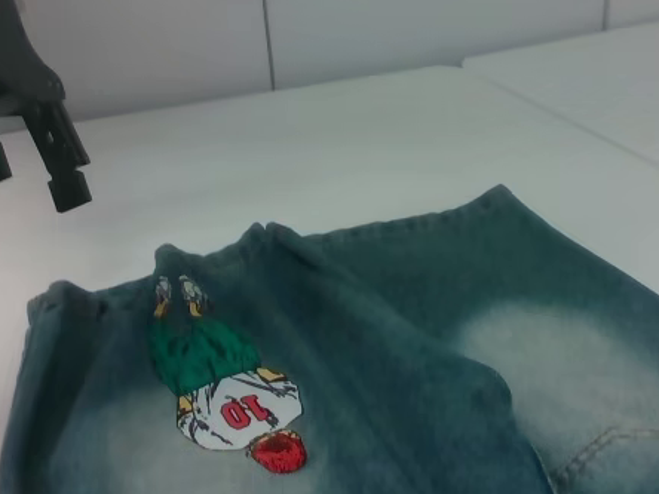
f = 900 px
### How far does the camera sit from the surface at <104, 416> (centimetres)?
43.1

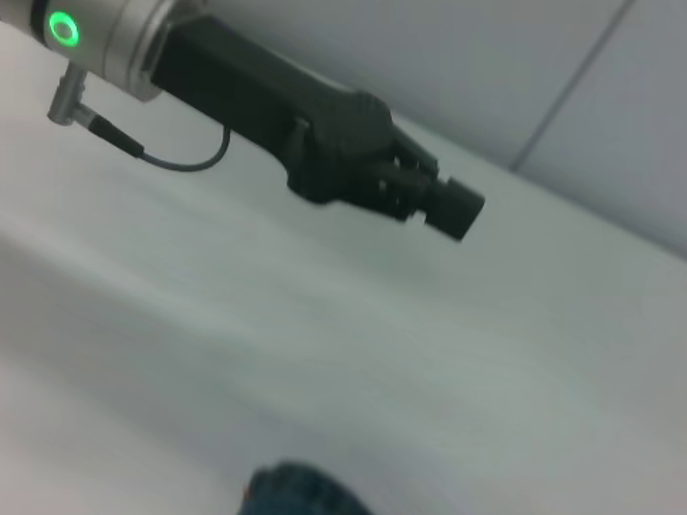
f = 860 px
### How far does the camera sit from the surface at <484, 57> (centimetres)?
61.3

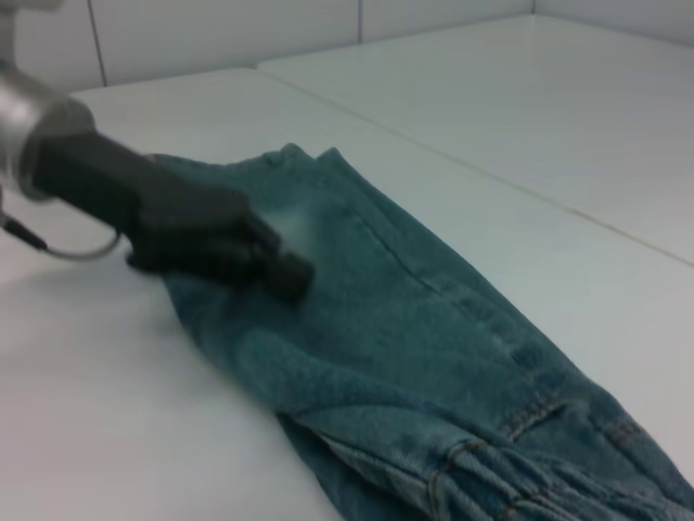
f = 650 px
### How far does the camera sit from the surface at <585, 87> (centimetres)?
81.2

